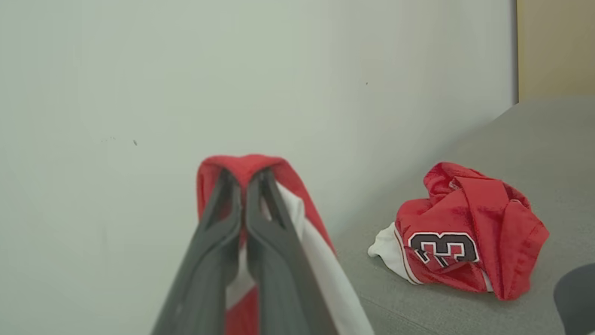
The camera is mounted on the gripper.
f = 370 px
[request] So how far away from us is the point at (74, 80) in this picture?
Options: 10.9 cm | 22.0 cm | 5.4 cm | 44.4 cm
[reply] 44.4 cm
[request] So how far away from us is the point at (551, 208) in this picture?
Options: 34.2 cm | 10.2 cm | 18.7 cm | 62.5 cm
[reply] 62.5 cm
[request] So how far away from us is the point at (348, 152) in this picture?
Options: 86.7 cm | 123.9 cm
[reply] 86.7 cm
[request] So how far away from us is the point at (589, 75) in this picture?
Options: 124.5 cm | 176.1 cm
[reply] 124.5 cm
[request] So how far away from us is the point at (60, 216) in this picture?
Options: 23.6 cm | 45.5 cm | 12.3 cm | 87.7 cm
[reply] 45.5 cm
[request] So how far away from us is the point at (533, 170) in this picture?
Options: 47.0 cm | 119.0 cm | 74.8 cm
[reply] 74.8 cm
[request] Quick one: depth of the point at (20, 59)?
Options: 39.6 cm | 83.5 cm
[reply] 39.6 cm
